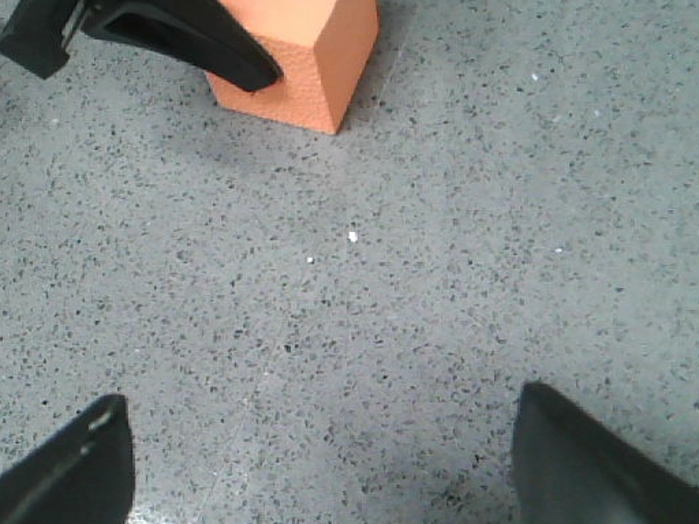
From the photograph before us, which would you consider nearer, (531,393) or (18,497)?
(18,497)

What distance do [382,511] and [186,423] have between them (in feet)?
0.272

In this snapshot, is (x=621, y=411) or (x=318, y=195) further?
(x=318, y=195)

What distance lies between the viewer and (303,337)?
273 mm

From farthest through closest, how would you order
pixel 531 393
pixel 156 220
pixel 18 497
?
pixel 156 220
pixel 531 393
pixel 18 497

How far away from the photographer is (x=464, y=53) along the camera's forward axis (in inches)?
12.56

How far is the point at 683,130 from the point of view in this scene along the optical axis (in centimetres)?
29.0

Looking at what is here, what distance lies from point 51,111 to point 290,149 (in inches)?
5.01

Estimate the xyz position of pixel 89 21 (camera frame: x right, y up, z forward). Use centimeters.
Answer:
(-9.6, 8.9, 24.5)

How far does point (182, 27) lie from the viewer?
0.245 meters

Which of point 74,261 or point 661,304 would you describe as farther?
point 74,261

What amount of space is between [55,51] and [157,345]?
0.395ft

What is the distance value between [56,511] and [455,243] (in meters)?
0.217

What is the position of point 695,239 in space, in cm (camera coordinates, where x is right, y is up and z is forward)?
(13.5, 0.9, 27.1)

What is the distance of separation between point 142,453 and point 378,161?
0.158 m

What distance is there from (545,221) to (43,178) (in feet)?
0.761

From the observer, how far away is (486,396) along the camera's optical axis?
0.256 metres

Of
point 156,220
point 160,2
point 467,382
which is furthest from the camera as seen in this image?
point 156,220

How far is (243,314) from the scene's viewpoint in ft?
0.917

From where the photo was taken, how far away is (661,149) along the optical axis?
0.288 m

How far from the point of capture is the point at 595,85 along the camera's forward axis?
0.304 meters

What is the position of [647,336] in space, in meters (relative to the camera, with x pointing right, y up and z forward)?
(0.111, -0.028, 0.258)

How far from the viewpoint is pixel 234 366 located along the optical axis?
10.68 inches
